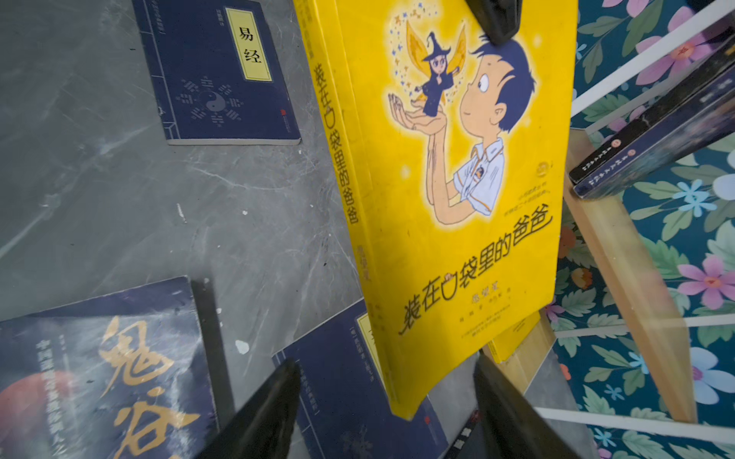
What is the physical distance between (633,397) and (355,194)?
683 millimetres

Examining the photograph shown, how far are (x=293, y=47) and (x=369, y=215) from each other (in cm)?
38.6

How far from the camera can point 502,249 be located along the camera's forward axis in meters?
0.169

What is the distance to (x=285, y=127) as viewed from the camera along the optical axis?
316 millimetres

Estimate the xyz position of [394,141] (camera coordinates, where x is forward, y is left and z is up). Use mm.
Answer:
(114, -4, 33)

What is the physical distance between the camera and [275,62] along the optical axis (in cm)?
33.3

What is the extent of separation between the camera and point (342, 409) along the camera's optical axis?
253 mm

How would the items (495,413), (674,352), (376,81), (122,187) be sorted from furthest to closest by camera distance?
(674,352), (122,187), (376,81), (495,413)

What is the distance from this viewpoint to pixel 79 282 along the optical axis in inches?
7.28

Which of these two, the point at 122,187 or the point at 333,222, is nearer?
the point at 122,187

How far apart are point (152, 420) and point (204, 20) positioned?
1.209ft

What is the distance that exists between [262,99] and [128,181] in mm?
157

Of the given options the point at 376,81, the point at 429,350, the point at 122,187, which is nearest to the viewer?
the point at 376,81

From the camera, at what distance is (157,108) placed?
25.0cm

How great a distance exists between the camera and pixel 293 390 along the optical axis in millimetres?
86

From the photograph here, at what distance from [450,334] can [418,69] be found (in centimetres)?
14.3

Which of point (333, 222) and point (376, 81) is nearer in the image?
point (376, 81)

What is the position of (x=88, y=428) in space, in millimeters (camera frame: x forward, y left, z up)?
(156, 179, -117)

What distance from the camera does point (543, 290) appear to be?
20.2 cm

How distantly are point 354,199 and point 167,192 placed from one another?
221mm

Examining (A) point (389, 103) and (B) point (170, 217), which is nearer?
(A) point (389, 103)

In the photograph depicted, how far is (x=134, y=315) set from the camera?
6.95 inches

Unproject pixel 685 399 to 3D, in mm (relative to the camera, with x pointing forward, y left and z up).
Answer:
(238, -278, -156)
